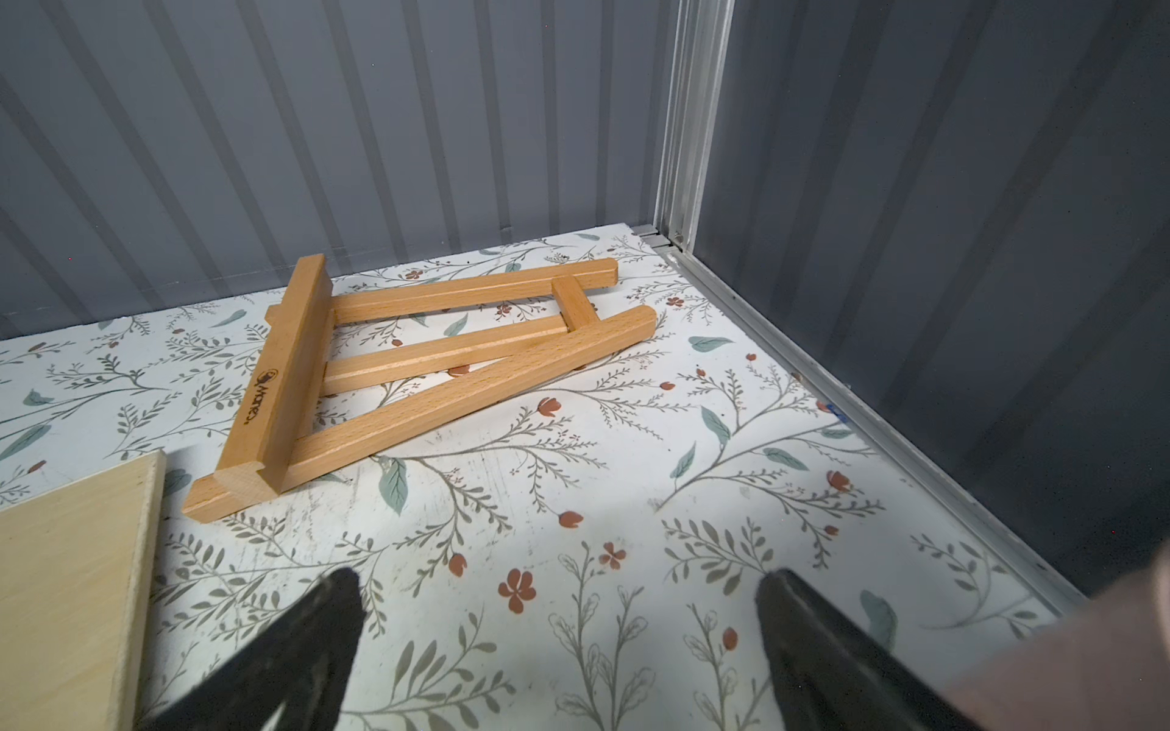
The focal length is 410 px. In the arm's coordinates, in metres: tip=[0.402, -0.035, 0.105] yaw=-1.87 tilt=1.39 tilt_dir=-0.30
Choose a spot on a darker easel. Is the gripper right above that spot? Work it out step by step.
Darker easel: at (430, 368)
Spot straight below the gripper: (573, 719)
Offset right in the picture ≈ -0.099 m
Offset up in the picture ≈ 0.180 m
Picture right, in the arm's axes = (cos(yaw), sin(yaw)) = (cos(-1.87), sin(-1.87)) = (-0.295, -0.956)
Picture up, in the arm's axes = (-sin(yaw), cos(yaw)) = (0.956, -0.295)
Move = offset right × picture right + offset up × picture up = -0.099 × (-0.295, -0.956) + 0.180 × (0.956, -0.295) = (0.201, 0.042) m
New position = tip + move = (0.402, -0.035) + (0.201, 0.042) = (0.603, 0.007) m
Length of the move = √(0.201² + 0.042²) = 0.205 m
Lined up (within 0.02 m)? 0.205 ≥ 0.02, so no
